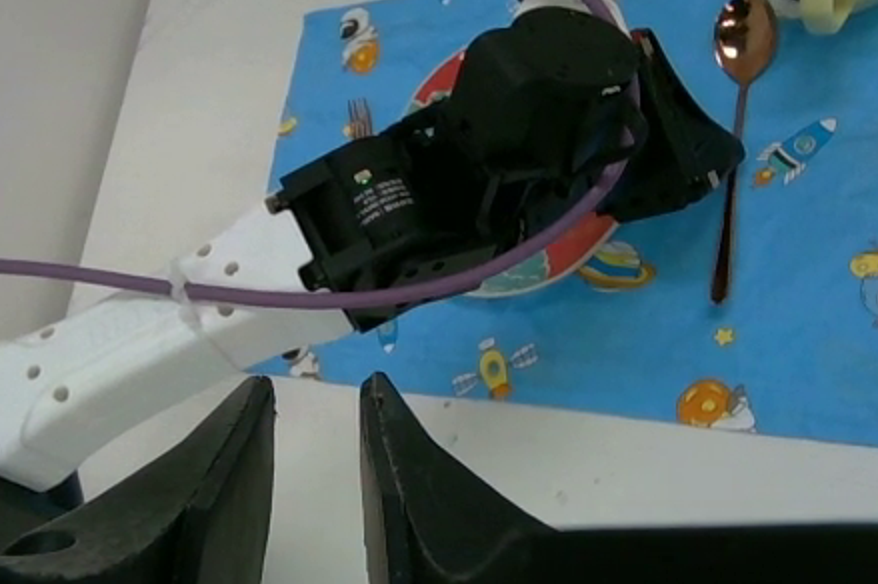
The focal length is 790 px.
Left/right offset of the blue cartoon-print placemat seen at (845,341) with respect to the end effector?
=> right 28.9 cm
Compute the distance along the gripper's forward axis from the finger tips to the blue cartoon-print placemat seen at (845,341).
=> about 17.6 cm
